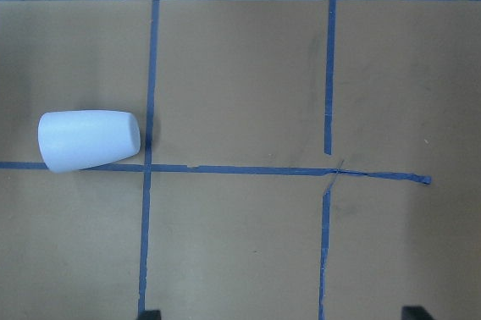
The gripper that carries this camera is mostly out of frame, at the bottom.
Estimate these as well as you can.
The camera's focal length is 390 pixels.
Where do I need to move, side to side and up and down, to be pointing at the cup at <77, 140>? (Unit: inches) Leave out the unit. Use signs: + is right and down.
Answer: -8.7, -2.7
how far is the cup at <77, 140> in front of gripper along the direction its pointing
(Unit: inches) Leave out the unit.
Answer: 12.5
